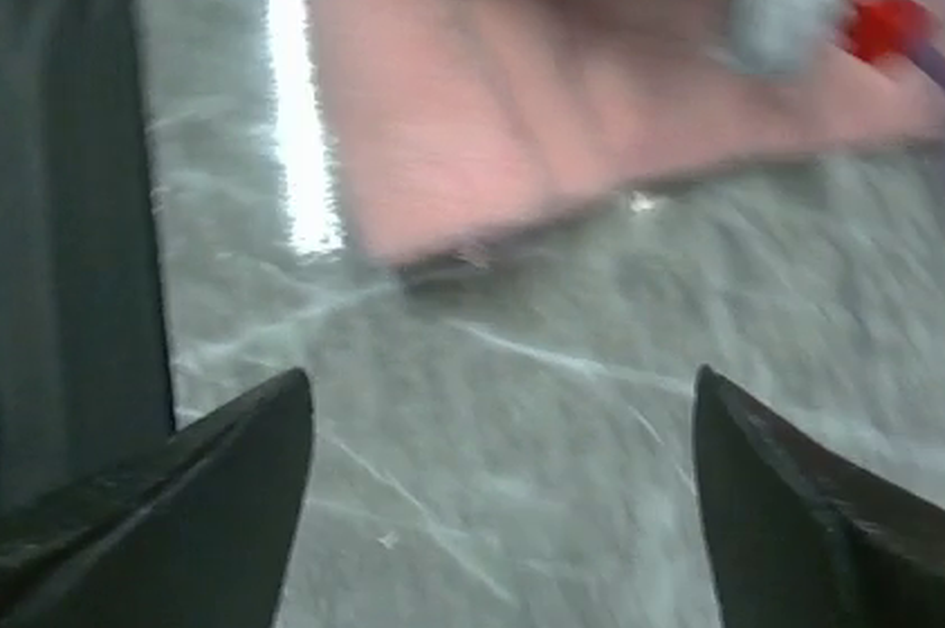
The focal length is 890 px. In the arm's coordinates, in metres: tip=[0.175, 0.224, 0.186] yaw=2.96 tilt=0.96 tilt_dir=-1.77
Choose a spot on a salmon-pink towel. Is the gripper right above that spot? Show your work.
Salmon-pink towel: pixel (508, 86)
Going straight down, the gripper lands at: (509, 373)
Offset right in the image ~ -0.001 m
Offset up in the image ~ 0.099 m
Image right, in the arm's axes = (cos(yaw), sin(yaw)) = (cos(2.96), sin(2.96)) = (-0.984, 0.181)
Image up, in the arm's axes = (-sin(yaw), cos(yaw)) = (-0.181, -0.984)
Move = offset right * image right + offset up * image up = -0.001 * (-0.984, 0.181) + 0.099 * (-0.181, -0.984) = (-0.017, -0.098) m
Goal = tip + move = (0.175, 0.224) + (-0.017, -0.098) = (0.158, 0.126) m
Length of the move = sqrt((-0.017)**2 + (-0.098)**2) = 0.099 m
Lined up (within 0.02 m)? 0.099 >= 0.02, so no
